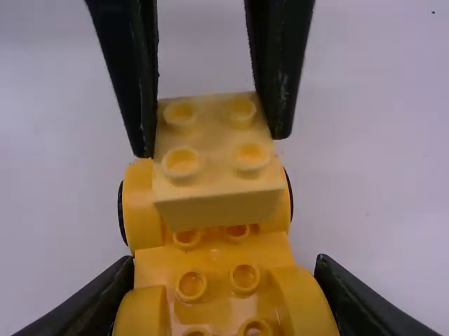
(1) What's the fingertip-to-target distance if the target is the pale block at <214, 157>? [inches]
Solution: 2 inches
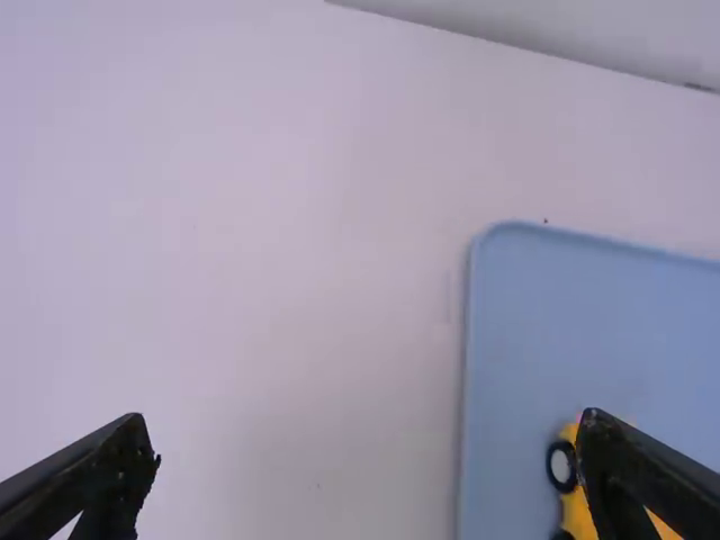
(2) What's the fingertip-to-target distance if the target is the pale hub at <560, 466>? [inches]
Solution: 8 inches
